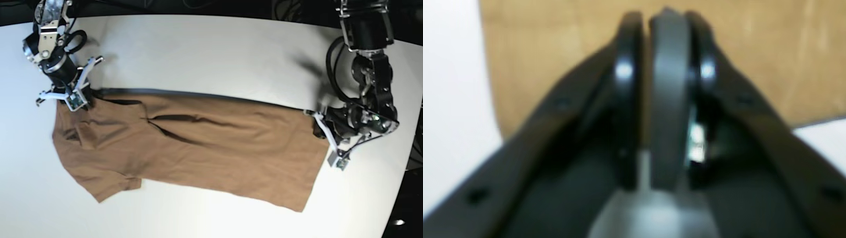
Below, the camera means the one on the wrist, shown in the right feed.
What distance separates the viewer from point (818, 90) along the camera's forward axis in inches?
5.46

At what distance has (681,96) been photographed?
96 mm

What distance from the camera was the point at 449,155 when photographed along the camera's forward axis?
139 mm

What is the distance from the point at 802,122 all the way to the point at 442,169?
117mm

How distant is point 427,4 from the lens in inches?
5.01

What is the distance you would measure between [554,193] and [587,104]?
2.0 cm

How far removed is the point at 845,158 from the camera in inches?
5.58

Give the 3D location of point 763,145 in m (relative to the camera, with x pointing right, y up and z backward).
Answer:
(0.022, -0.004, -0.074)

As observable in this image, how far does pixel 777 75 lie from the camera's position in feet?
0.453

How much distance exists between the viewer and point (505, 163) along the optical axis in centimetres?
7.2

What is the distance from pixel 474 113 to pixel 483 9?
3.2 cm

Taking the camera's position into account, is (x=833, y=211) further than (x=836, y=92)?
No

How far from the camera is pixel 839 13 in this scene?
0.441 feet

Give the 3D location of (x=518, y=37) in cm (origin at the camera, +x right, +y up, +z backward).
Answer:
(-3.6, 2.6, -13.3)

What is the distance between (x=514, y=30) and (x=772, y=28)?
8.3 cm

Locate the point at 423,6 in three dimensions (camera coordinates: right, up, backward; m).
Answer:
(-0.063, 0.034, -0.127)

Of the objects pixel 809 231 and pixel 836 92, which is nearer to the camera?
pixel 809 231

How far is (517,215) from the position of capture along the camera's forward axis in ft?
0.211
